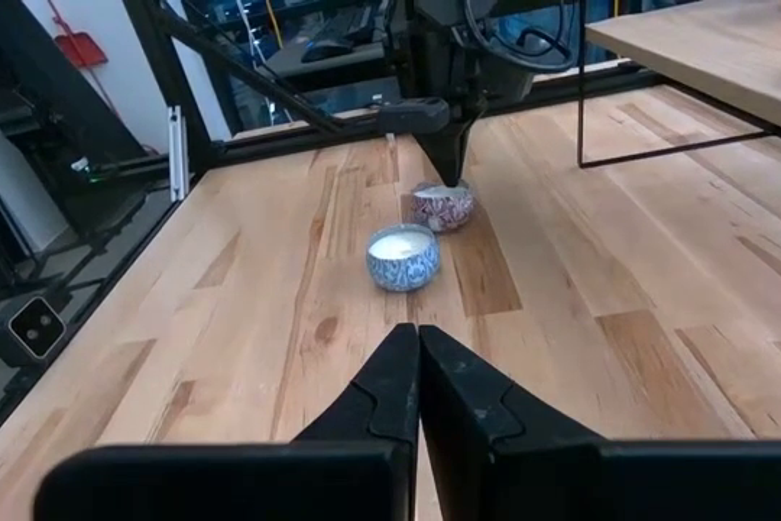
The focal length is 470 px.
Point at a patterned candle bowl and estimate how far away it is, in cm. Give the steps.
Location: (404, 251)
Opposite edges: (366, 258), (438, 258)
Size in pixels = 438 - 366 = 72 px
Real size ≈ 6.0 cm
Distance = focal length · real size / size in pixels = 470 · 6.0 / 72 = 39.2 cm
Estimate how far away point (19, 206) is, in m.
2.639
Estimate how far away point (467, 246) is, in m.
0.439
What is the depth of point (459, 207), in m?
0.456
